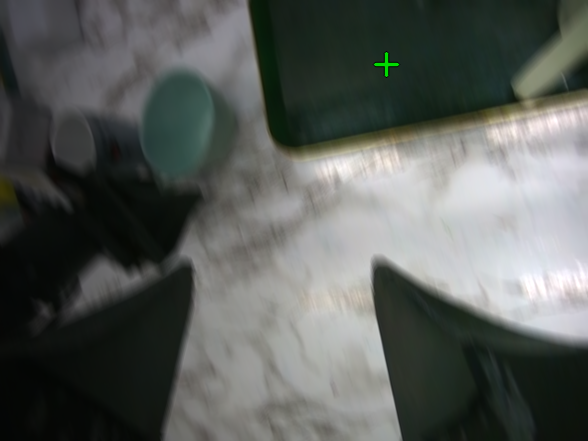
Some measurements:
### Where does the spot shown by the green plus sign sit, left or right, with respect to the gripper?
right

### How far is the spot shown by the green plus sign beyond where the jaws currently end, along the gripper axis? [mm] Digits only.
195

